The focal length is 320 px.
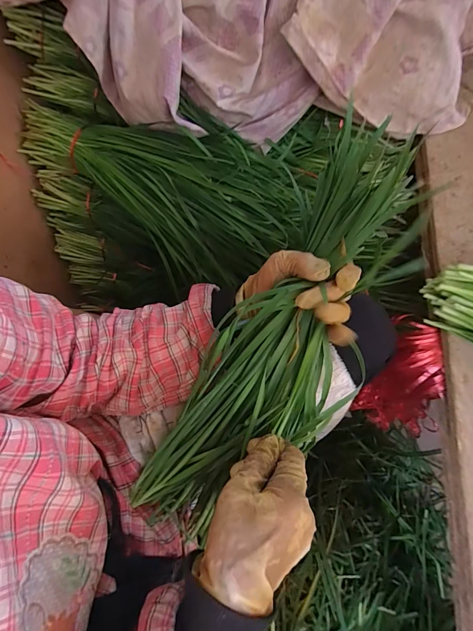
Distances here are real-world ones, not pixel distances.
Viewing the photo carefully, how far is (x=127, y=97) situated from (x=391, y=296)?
0.538 m

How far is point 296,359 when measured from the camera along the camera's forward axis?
0.953 ft

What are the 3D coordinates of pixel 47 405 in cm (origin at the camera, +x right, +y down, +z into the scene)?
(-16.4, 7.8, 28.0)

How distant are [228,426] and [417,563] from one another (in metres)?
0.544

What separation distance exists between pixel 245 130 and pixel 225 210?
12.7 centimetres

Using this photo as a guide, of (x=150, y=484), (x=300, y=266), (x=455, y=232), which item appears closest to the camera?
(x=300, y=266)

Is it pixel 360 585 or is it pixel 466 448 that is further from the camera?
pixel 360 585

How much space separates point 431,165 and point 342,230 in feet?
1.010

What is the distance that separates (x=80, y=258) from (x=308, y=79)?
52.4 cm

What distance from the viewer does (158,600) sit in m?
0.227

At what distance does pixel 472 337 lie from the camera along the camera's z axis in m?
0.371

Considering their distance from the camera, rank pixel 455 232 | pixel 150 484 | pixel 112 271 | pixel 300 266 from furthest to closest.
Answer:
1. pixel 112 271
2. pixel 455 232
3. pixel 150 484
4. pixel 300 266

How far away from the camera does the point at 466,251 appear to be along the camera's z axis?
414 mm

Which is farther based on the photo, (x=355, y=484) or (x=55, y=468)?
(x=355, y=484)

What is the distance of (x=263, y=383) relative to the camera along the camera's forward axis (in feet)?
0.960

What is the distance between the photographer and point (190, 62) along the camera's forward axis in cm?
45.6

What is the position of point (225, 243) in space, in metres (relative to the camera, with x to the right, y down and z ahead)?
(-0.018, -0.118, 0.529)

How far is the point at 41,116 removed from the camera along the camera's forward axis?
532mm

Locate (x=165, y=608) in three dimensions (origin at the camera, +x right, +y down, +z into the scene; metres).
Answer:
(-0.048, 0.200, 0.220)

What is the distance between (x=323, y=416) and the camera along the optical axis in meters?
0.299

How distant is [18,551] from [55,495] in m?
0.034

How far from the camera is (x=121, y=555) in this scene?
0.973 ft
